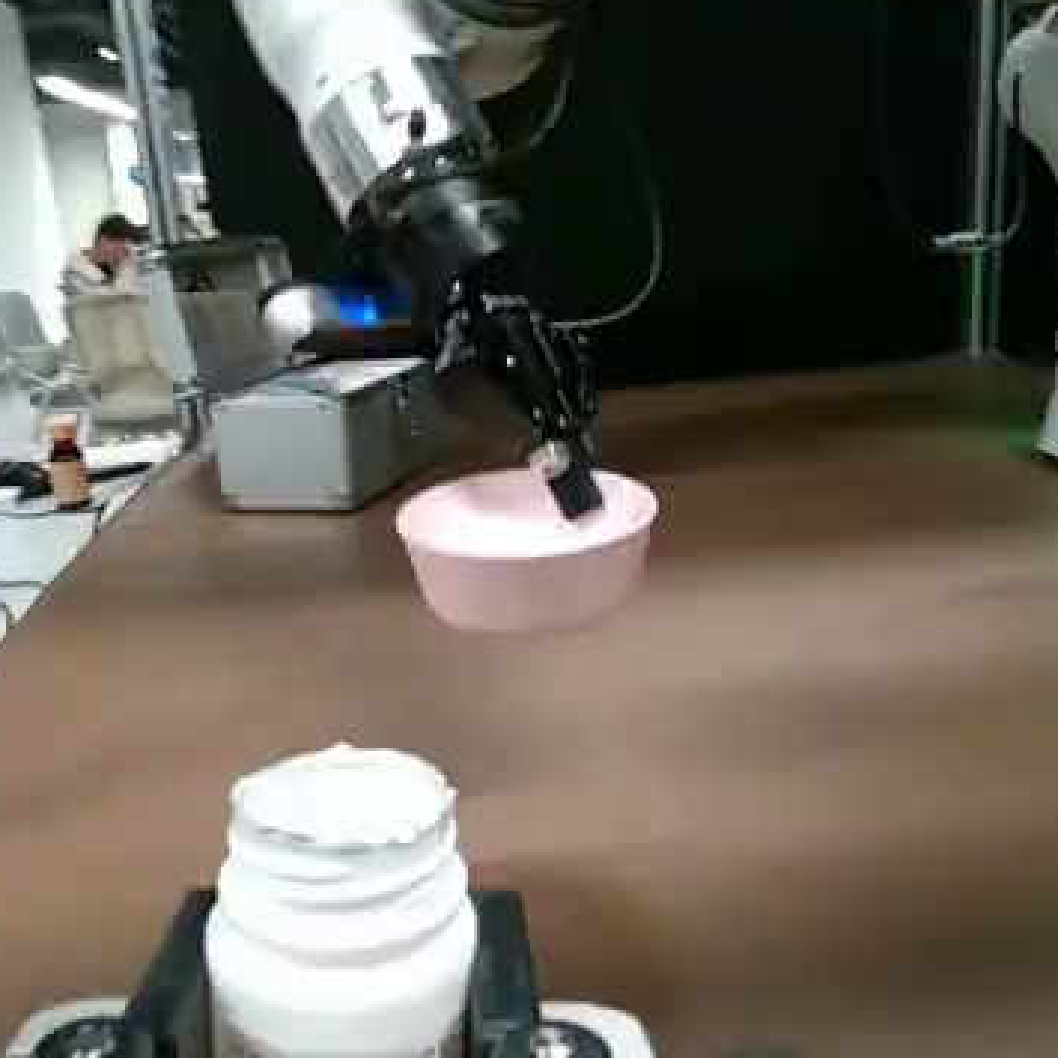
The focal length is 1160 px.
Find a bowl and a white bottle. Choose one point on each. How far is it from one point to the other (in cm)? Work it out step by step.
Bowl: pixel (502, 558), depth ≈ 42.3 cm
White bottle: pixel (341, 937), depth ≈ 12.5 cm
Gap in the image plane ≈ 6.0 cm
Depth gap = 42.3 − 12.5 = 29.8 cm
Straight-line distance = √(gap in the image plane² + depth gap²) = √(6.0² + 29.8²) = 30.4 cm
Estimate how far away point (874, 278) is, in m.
1.666
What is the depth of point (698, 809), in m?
0.557
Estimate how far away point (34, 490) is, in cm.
142.3
